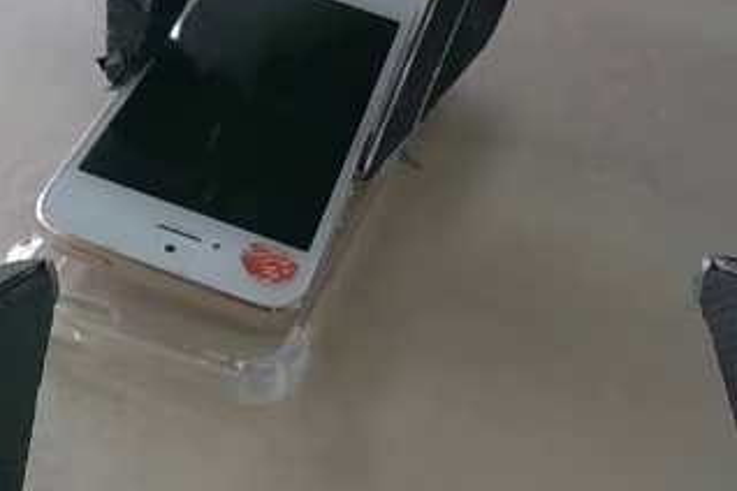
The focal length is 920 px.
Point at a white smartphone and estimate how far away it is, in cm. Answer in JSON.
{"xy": [209, 177], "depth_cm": 19.1}
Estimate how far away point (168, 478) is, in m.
0.153
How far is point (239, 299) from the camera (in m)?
0.170
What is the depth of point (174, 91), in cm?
20.9
